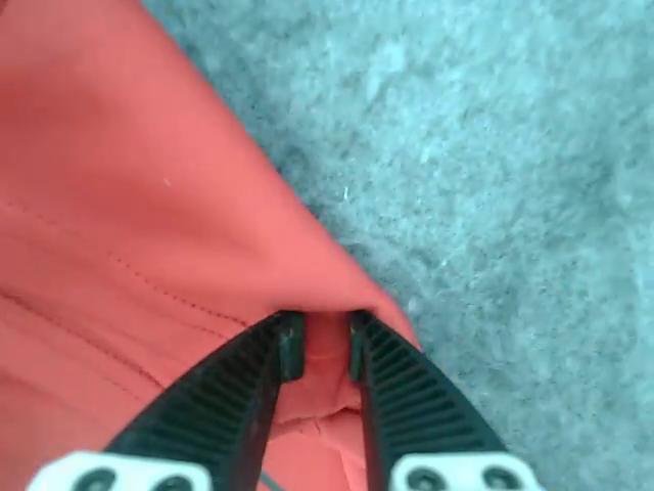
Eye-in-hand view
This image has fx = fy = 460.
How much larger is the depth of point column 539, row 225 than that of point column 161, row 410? 3.5 centimeters.
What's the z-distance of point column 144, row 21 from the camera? 9.3 centimeters.
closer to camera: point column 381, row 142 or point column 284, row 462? Point column 381, row 142.
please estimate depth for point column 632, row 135 11.4 centimeters.
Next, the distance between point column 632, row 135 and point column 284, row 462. 12.9 centimeters.
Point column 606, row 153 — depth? 11.5 centimeters.
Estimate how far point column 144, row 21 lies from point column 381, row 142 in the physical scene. 5.7 centimeters.
